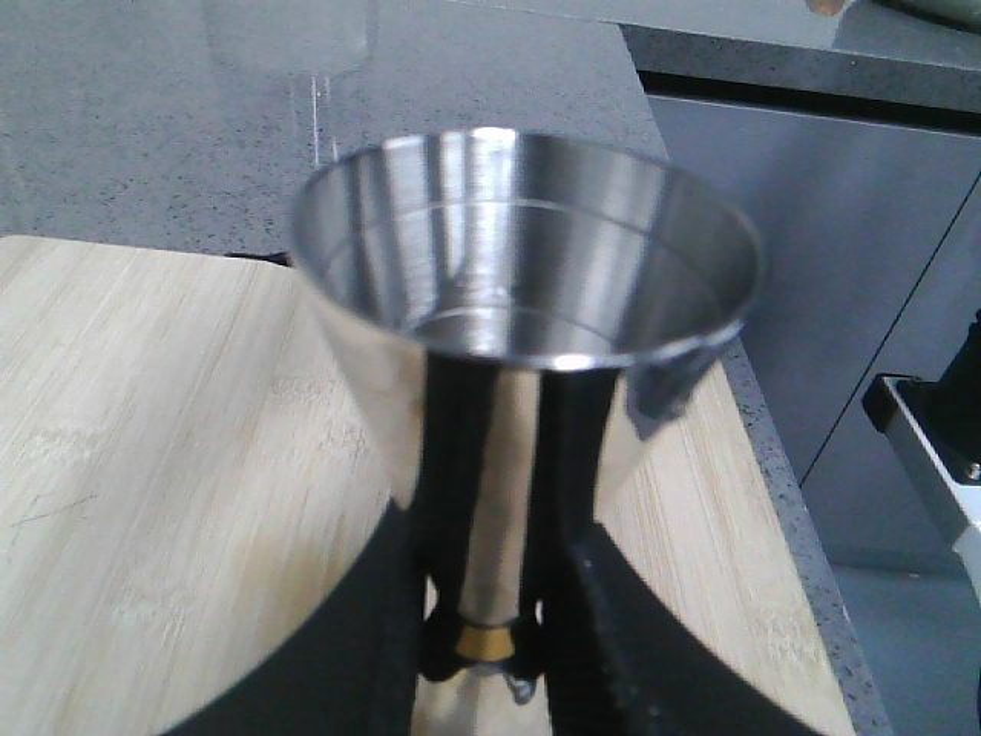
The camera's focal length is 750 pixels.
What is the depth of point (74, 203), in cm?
34.6
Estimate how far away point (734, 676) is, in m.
0.071
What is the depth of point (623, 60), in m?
0.606
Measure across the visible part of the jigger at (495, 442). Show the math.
Real span ≈ 7.5 cm
Edges: (495, 671), (497, 129)
Apparent span = √((497 - 495)² + (671 - 129)²) = 542 px
